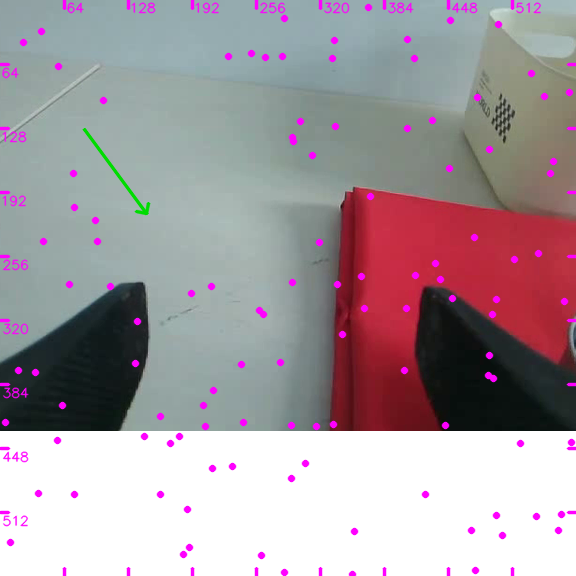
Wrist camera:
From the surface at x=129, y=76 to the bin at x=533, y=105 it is 52.3 cm.
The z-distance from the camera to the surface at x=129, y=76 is 65.9 cm.
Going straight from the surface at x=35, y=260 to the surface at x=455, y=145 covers 45.7 cm.
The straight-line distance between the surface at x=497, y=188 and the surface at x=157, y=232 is 32.9 cm.
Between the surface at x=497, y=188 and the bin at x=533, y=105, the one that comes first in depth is the bin at x=533, y=105.
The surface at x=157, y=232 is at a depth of 39.9 cm.
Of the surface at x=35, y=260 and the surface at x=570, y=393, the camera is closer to the surface at x=570, y=393.
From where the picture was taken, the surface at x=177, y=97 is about 61.6 cm away.
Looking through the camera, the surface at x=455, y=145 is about 55.3 cm away.
